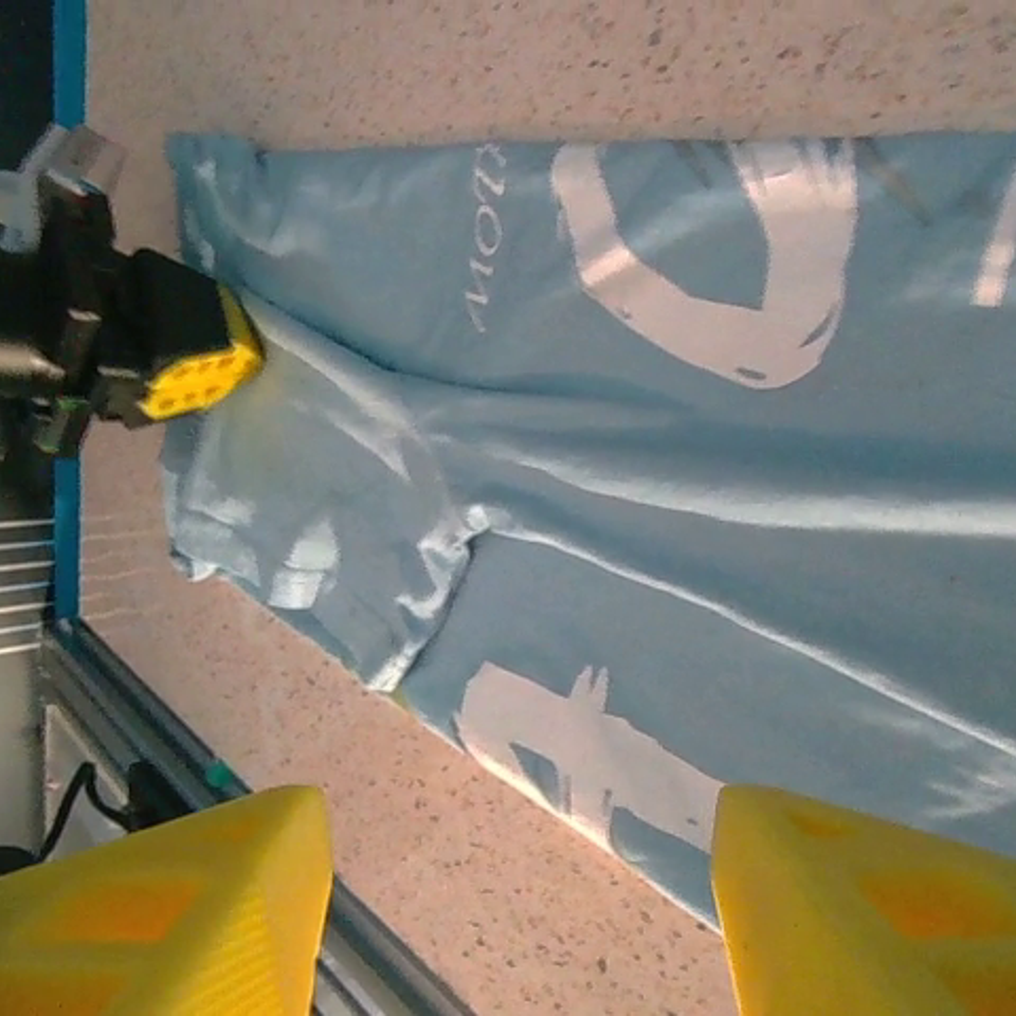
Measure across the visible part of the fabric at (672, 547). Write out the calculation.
Real size ≈ 21.0 cm
Opposite edges: (671, 145), (673, 895)
Size in pixels = √((673 − 671)² + (895 − 145)²) = 750 px
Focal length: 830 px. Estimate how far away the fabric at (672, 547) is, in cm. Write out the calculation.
Depth = focal length × real size / size in pixels = 830 × 21.0 / 750 = 23.2 cm
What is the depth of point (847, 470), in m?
0.205
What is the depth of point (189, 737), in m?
0.504
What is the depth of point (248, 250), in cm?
37.2
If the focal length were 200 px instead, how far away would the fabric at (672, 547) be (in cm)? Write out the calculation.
Depth = focal length × real size / size in pixels = 200 × 21.0 / 750 = 5.6 cm
